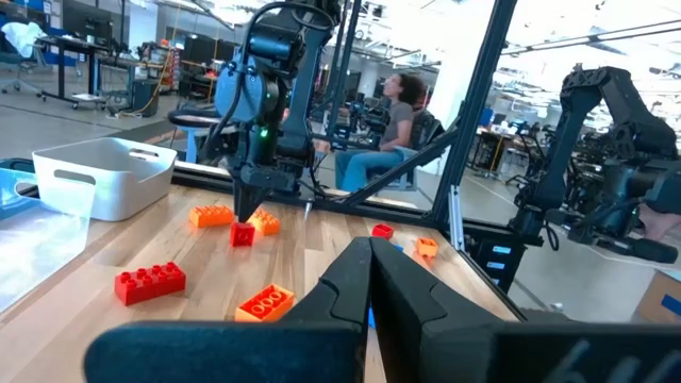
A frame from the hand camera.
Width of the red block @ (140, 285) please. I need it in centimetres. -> 3.2 cm.
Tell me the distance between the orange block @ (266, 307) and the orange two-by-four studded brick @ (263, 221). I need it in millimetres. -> 242 mm.
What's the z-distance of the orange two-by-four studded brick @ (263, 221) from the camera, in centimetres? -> 59.9 cm.
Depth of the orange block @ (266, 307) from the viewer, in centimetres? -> 37.6 cm.
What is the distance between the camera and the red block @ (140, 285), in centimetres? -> 36.6 cm.
